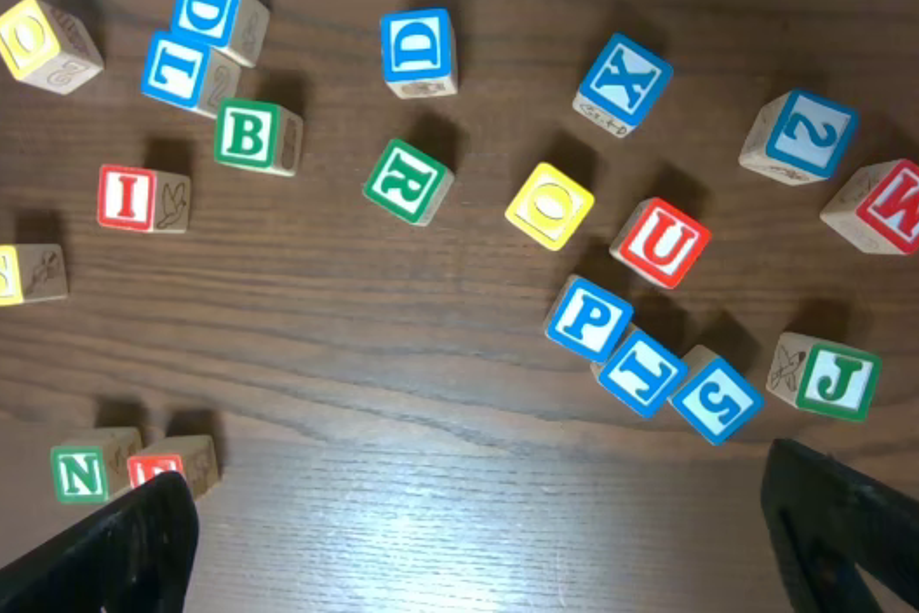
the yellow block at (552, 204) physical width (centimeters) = 2.9
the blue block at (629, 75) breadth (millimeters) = 30
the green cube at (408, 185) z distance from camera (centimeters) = 25.7
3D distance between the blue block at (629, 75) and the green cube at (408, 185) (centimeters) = 10.7
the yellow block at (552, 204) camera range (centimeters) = 25.0
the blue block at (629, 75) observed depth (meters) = 0.241
